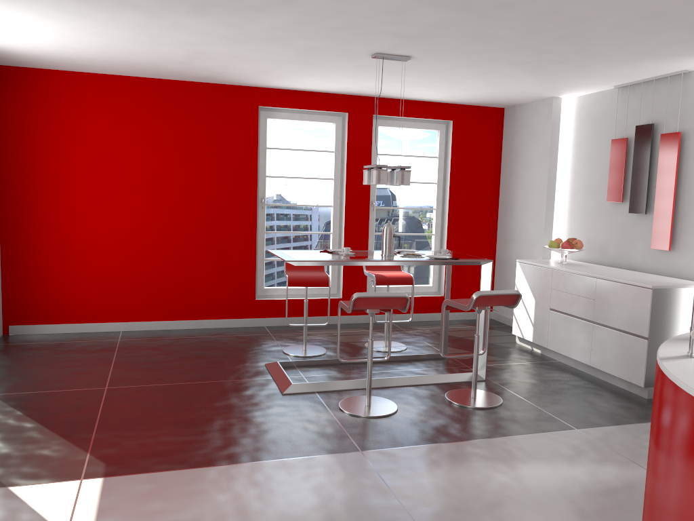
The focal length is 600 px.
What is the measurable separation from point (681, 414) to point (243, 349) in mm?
4219

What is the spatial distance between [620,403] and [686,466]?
106 inches

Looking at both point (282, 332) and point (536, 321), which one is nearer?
point (536, 321)

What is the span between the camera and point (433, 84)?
595cm

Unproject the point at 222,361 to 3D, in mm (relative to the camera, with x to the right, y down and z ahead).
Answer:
(-1092, 884, 5277)

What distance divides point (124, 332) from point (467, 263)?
142 inches

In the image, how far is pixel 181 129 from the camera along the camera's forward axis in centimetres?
623

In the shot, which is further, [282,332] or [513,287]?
[513,287]

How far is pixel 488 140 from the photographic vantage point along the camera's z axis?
7289 millimetres

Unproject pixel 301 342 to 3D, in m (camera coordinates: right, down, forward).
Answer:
(-0.45, 0.82, 6.05)

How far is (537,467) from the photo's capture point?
11.1 ft

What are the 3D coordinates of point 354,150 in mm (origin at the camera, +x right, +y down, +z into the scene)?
(81, -1247, 6804)

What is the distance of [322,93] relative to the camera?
663 centimetres

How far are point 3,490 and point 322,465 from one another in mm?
1584

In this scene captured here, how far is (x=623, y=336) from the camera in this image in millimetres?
4799

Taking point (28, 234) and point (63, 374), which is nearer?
point (63, 374)

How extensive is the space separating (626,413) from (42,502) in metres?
3.73

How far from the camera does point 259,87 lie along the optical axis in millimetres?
6418

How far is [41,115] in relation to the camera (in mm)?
5836

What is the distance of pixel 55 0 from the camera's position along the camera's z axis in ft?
12.0

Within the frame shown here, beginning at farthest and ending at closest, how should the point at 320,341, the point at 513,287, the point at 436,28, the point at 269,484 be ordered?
1. the point at 513,287
2. the point at 320,341
3. the point at 436,28
4. the point at 269,484

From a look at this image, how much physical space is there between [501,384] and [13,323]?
185 inches

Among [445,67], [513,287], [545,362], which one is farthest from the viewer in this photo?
[513,287]
